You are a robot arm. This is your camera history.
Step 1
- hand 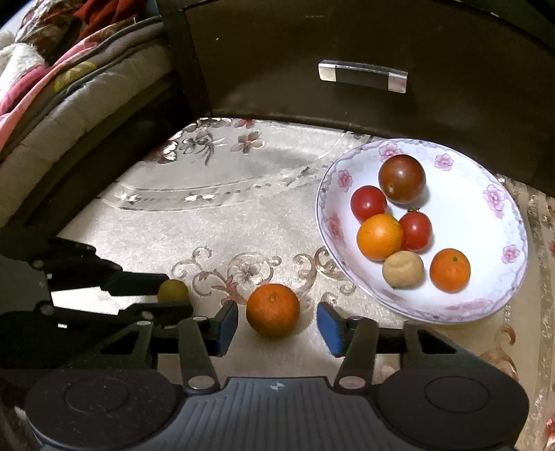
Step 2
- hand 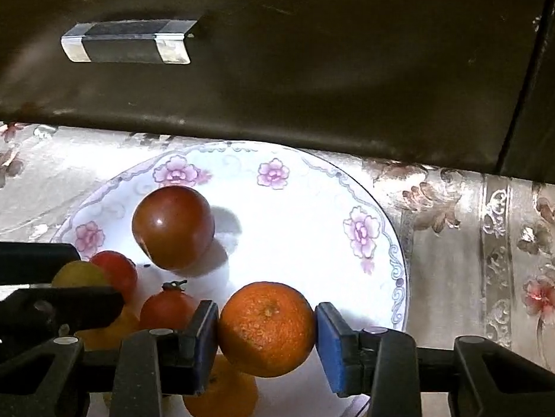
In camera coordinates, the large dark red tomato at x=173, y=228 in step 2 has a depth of 20.5 cm.
